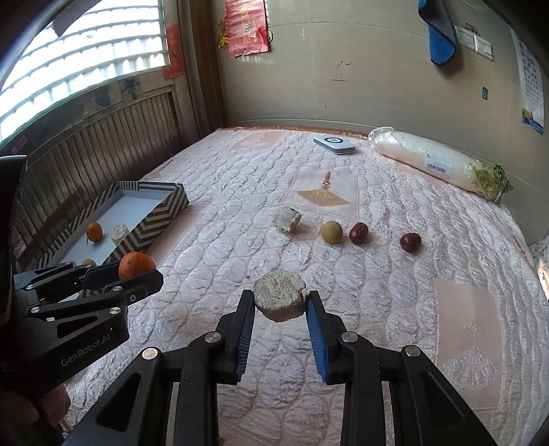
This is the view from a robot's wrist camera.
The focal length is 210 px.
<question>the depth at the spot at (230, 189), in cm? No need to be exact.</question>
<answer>32 centimetres</answer>
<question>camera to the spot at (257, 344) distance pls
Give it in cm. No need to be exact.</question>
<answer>15 centimetres</answer>
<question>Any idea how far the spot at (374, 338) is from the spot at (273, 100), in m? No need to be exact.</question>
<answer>0.81 metres</answer>
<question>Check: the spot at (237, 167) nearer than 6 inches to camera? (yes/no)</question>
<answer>no</answer>
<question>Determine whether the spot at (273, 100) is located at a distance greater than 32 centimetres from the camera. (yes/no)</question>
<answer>yes</answer>
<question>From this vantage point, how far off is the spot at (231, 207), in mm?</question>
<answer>282 millimetres</answer>
